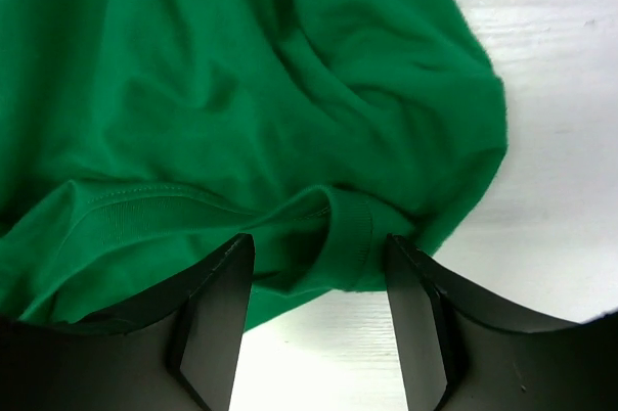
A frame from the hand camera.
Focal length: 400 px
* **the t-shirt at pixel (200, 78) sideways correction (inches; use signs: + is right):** -1.8
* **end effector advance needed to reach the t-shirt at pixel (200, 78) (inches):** 2.1
